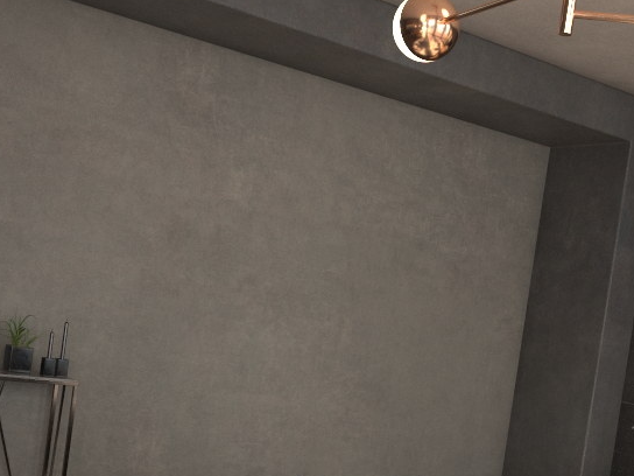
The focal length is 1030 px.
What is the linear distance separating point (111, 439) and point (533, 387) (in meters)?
3.11

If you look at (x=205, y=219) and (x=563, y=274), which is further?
(x=563, y=274)

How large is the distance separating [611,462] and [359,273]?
2.21m

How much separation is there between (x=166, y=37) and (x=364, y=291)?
6.49 feet

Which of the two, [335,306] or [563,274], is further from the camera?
[563,274]

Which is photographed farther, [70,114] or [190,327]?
[190,327]

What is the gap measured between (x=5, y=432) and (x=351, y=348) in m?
2.24

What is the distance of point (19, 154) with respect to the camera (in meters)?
5.44

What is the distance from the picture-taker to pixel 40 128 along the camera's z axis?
5502 millimetres

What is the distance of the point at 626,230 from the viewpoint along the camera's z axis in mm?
6911

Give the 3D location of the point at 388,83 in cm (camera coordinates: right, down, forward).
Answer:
(43, -92, 633)

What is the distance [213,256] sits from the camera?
6055 millimetres

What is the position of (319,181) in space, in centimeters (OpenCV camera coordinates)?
(2, -34, 645)

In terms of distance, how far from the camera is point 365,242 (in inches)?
262

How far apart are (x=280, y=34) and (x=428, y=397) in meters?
2.71

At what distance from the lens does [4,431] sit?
5395mm

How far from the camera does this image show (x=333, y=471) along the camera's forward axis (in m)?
6.54

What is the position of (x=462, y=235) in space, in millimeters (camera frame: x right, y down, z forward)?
(998, -18, 7090)

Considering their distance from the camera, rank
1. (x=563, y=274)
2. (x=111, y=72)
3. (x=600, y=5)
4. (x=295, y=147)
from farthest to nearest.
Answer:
1. (x=563, y=274)
2. (x=295, y=147)
3. (x=111, y=72)
4. (x=600, y=5)

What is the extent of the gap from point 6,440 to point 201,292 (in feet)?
4.47

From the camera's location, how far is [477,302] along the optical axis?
23.6 ft

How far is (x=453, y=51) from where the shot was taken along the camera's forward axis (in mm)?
6049

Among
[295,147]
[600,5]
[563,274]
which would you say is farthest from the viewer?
[563,274]
